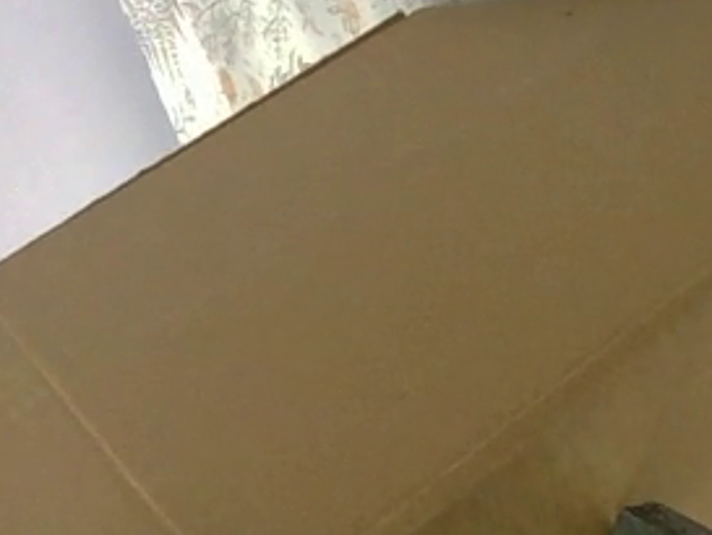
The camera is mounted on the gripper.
Find the depth of the surface at (113, 525).
1. 166 mm 2. 98 mm

1

I'm trying to figure out if the surface at (243, 356) or the surface at (89, 296) is closer to the camera. Which?
1. the surface at (89, 296) 2. the surface at (243, 356)

2

The surface at (66, 426) to the surface at (303, 332), how far?
1. 28 mm 2. 15 mm 3. 95 mm 4. 51 mm

4

please estimate depth for the surface at (215, 484)
1. 101 mm 2. 162 mm

2

Find the distance between the surface at (303, 332) and the camera.
1. 139 mm 2. 198 mm

2

If you measured straight from the surface at (243, 356) to the surface at (215, 484) with a ruler, what would you get?
1. 16 mm 2. 26 mm 3. 42 mm 4. 10 mm

3

Okay, the surface at (66, 426) versus the surface at (32, 152): which one's closer to the camera?
1. the surface at (32, 152) 2. the surface at (66, 426)

2

